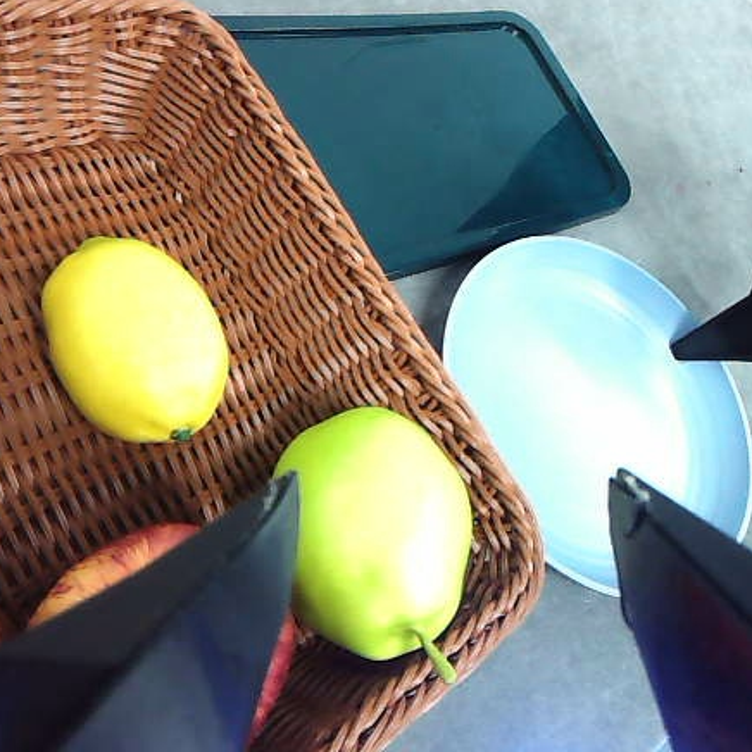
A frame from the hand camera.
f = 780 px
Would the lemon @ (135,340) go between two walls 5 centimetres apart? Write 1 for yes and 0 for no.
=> 0
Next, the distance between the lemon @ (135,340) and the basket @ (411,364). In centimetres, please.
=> 10.4 centimetres
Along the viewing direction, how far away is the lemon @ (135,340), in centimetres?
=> 25.8 centimetres
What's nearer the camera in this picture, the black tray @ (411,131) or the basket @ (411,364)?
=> the basket
